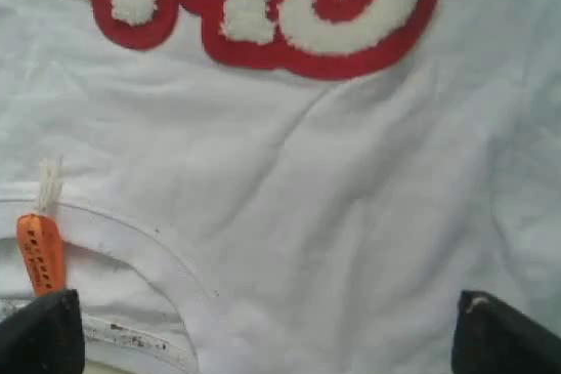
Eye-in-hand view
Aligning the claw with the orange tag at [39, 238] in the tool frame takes 0.10 metres left and 0.03 metres down.
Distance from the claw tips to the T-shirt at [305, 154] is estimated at 0.12 metres.
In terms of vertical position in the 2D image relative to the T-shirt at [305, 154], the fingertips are further down.
